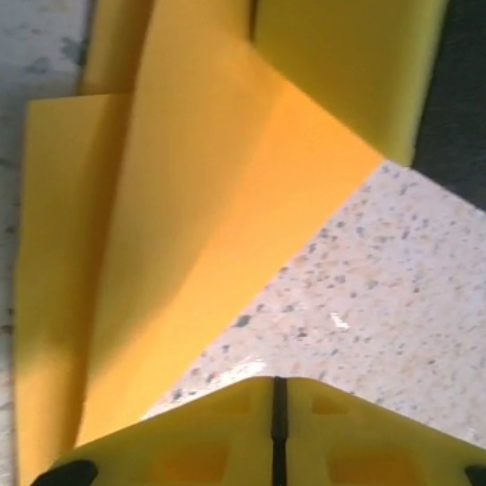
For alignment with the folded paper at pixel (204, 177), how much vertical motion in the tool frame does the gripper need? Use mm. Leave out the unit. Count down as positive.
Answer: -28
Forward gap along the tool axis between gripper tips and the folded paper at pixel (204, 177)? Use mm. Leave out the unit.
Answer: 31
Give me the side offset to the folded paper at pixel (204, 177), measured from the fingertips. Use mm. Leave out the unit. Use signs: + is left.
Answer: 16
